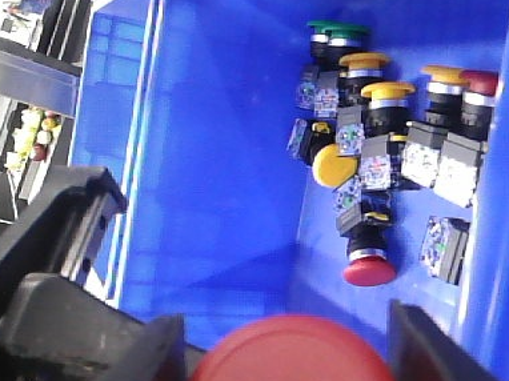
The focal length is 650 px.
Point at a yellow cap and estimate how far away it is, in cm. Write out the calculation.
Position in the image: (333, 169)
Edges: (318, 152), (346, 180)
Apparent size = sqrt((346 - 318)**2 + (180 - 152)**2) = 40 px
True size ~ 3.2 cm
Distance from the camera = focal length * true size / apparent size = 650 * 3.2 / 40 = 52.0 cm
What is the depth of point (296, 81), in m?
0.60
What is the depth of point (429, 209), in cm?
44.4
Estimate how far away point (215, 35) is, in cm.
57.1
